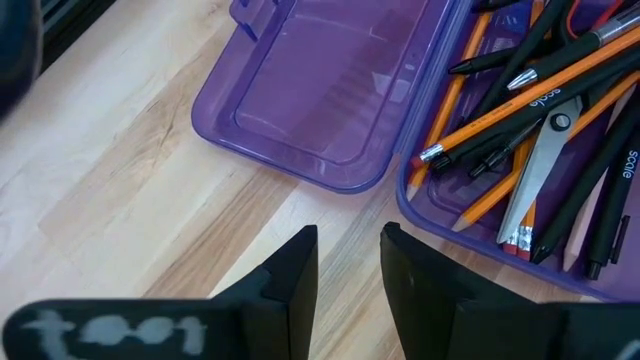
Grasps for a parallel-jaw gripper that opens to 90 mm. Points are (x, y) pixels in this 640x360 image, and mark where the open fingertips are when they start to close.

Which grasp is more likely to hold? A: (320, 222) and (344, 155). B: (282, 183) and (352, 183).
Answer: A

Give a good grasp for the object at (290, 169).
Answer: [[308, 204], [325, 161]]

